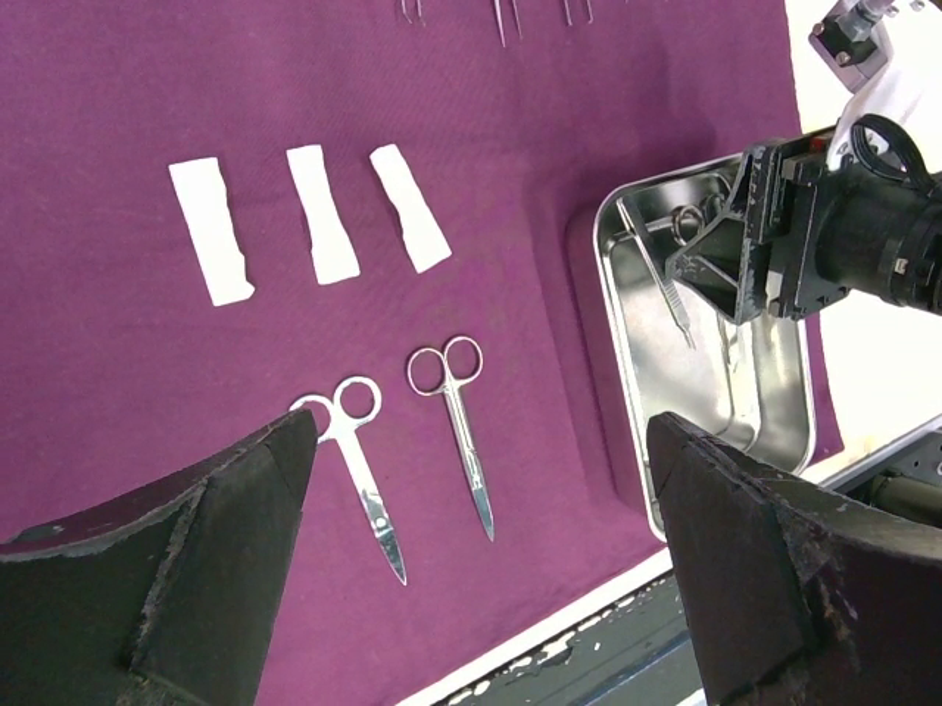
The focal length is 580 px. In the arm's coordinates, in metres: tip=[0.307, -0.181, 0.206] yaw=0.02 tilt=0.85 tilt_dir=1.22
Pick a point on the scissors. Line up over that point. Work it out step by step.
Scissors: pixel (342, 427)
Going straight down, the gripper lands at: (357, 358)
Error right in the image ≈ -0.009 m
Error up in the image ≈ -0.039 m
Image right, in the arm's axes = (cos(yaw), sin(yaw)) = (cos(0.02), sin(0.02)) = (1.000, 0.020)
Image up, in the arm's axes = (-sin(yaw), cos(yaw)) = (-0.020, 1.000)
Move = error right × image right + error up × image up = -0.009 × (1.000, 0.020) + (-0.039) × (-0.020, 1.000) = (-0.008, -0.039) m
Goal = tip + move = (0.307, -0.181) + (-0.008, -0.039) = (0.299, -0.220) m
Length of the move = √((-0.008)² + (-0.039)²) = 0.040 m
Lined up already (within 0.02 m)? 0.040 ≥ 0.02, so no
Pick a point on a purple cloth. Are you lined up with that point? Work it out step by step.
Purple cloth: pixel (133, 378)
Going straight down, the gripper lands at: (357, 358)
Error right in the image ≈ -0.111 m
Error up in the image ≈ -0.005 m
Image right, in the arm's axes = (cos(yaw), sin(yaw)) = (cos(0.02), sin(0.02)) = (1.000, 0.020)
Image up, in the arm's axes = (-sin(yaw), cos(yaw)) = (-0.020, 1.000)
Move = error right × image right + error up × image up = -0.111 × (1.000, 0.020) + (-0.005) × (-0.020, 1.000) = (-0.111, -0.007) m
Goal = tip + move = (0.307, -0.181) + (-0.111, -0.007) = (0.196, -0.188) m
Length of the move = √((-0.111)² + (-0.007)²) = 0.111 m
Lined up (within 0.02 m)? 0.111 ≥ 0.02, so no
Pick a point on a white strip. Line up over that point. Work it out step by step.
White strip: pixel (197, 180)
Going straight down, the gripper lands at: (357, 358)
Error right in the image ≈ -0.077 m
Error up in the image ≈ 0.092 m
Image right, in the arm's axes = (cos(yaw), sin(yaw)) = (cos(0.02), sin(0.02)) = (1.000, 0.020)
Image up, in the arm's axes = (-sin(yaw), cos(yaw)) = (-0.020, 1.000)
Move = error right × image right + error up × image up = -0.077 × (1.000, 0.020) + 0.092 × (-0.020, 1.000) = (-0.079, 0.090) m
Goal = tip + move = (0.307, -0.181) + (-0.079, 0.090) = (0.228, -0.091) m
Length of the move = √((-0.079)² + 0.090²) = 0.120 m
Lined up already (within 0.02 m)? 0.120 ≥ 0.02, so no
